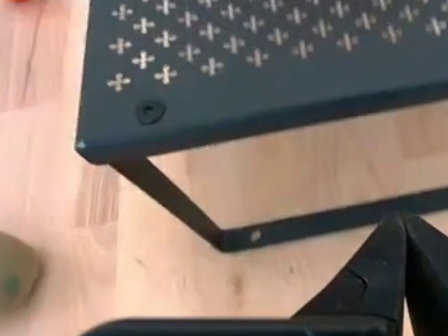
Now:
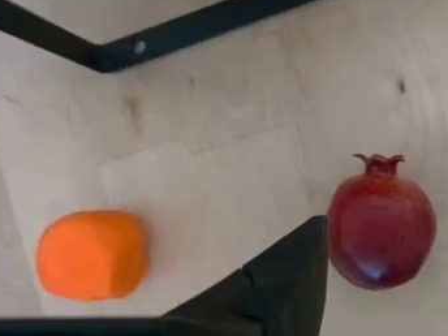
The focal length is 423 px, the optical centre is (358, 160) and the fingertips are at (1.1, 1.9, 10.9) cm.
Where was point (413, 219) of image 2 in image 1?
out of view
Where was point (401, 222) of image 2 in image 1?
out of view
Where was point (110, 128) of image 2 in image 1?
[215, 297]
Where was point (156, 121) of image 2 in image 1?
[256, 298]
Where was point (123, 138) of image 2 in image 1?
[224, 309]
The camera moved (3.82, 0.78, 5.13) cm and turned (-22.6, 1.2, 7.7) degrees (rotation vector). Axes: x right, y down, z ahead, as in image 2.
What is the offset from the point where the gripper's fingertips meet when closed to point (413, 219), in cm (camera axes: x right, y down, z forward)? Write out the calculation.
In image 1: out of view, so can't triangulate
Estimated depth ~ 15.6 cm
Right of the camera = (x - centre x) * depth / focal length = (413 - 358) * 15.6 / 423 = 2.0 cm
Down from the camera = (y - centre y) * depth / focal length = (219 - 160) * 15.6 / 423 = 2.2 cm
Offset = (right, down, depth) - fingertips = (2.0, 2.2, 15.6) - (1.1, 1.9, 10.9) = (0.9, 0.3, 4.7) cm
If I closed now, would that point be between the fingertips? no
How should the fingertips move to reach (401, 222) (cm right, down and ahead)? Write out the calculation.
In image 1: out of view, so can't triangulate
Estimated depth ~ 15.5 cm
Right of the camera = (x - centre x) * depth / focal length = (401 - 358) * 15.5 / 423 = 1.6 cm
Down from the camera = (y - centre y) * depth / focal length = (222 - 160) * 15.5 / 423 = 2.3 cm
Offset = (right, down, depth) - fingertips = (1.6, 2.3, 15.5) - (1.1, 1.9, 10.9) = (0.5, 0.4, 4.6) cm
If I closed now, would that point be between the fingertips? no
